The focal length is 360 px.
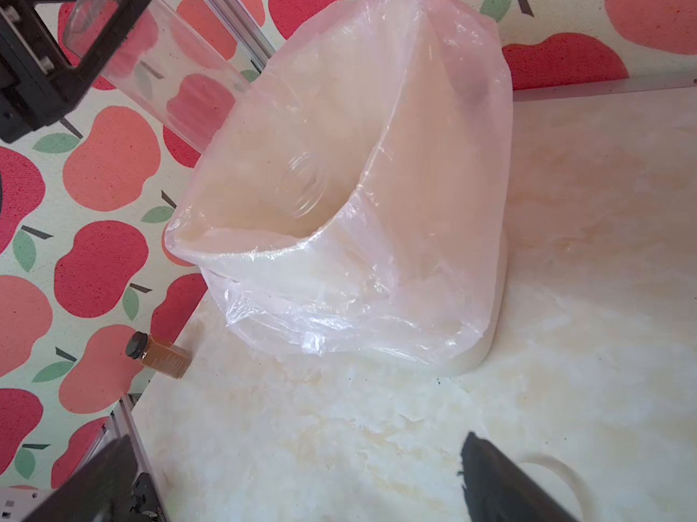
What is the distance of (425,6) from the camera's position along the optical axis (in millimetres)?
238

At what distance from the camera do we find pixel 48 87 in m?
0.13

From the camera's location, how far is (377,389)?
42.5 cm

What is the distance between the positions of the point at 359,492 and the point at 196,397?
1.118ft

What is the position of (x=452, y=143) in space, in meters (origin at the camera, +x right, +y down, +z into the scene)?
(0.060, -0.066, 0.229)

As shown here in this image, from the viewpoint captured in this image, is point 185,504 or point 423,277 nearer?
point 423,277

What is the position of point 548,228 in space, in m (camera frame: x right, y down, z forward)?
(0.204, -0.032, 0.414)

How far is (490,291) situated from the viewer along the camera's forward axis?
8.80 inches

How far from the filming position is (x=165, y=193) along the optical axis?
0.69 meters

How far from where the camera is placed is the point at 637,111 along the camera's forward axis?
1.402ft

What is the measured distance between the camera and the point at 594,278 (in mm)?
369

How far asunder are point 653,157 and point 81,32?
477 mm

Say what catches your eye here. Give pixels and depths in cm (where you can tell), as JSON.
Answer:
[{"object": "plastic liner", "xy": [363, 302], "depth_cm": 20.6}, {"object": "small amber bottle", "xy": [161, 357], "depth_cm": 60.0}, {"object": "clear jar", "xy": [156, 74]}]

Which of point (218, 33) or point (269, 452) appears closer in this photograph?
point (269, 452)

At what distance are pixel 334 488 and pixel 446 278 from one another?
0.29 m

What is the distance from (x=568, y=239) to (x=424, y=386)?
0.20 meters

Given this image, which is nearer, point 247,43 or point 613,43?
point 613,43

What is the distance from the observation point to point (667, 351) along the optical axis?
1.042ft
